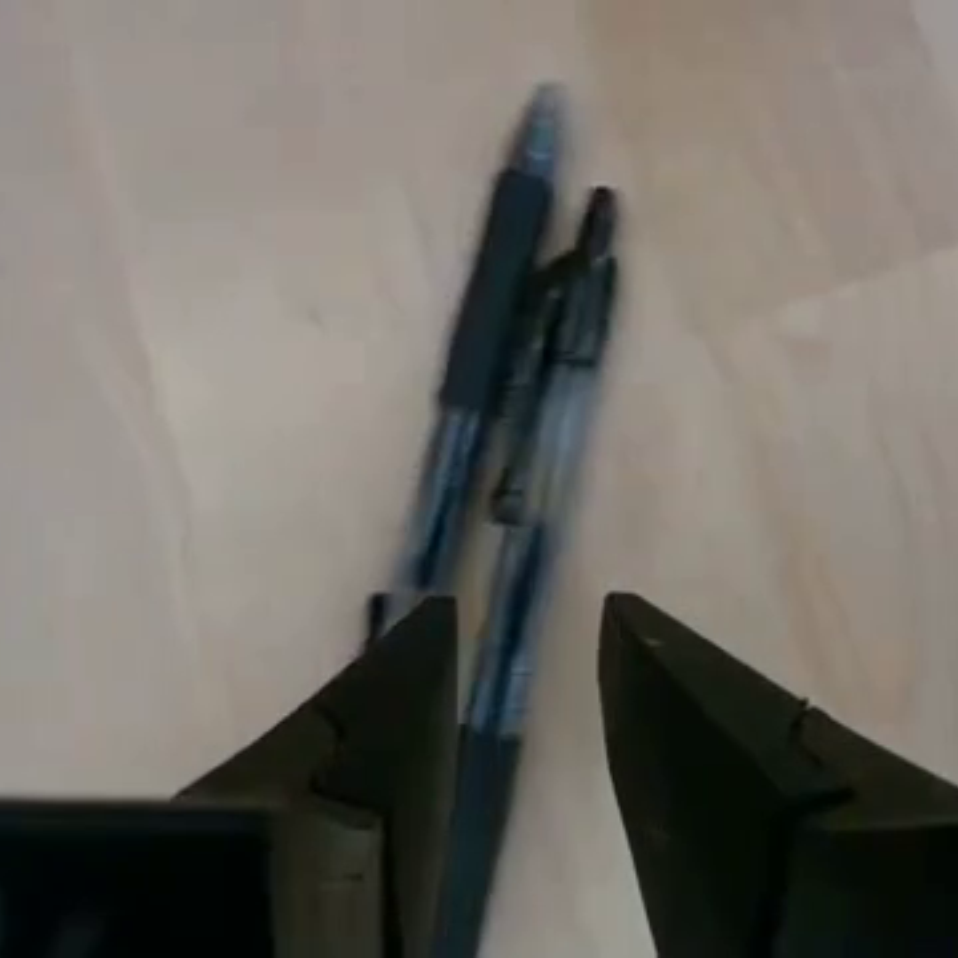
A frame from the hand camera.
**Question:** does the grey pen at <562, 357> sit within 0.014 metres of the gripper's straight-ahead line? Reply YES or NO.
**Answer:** NO

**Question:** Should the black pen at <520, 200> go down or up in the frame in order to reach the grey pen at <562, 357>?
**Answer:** down

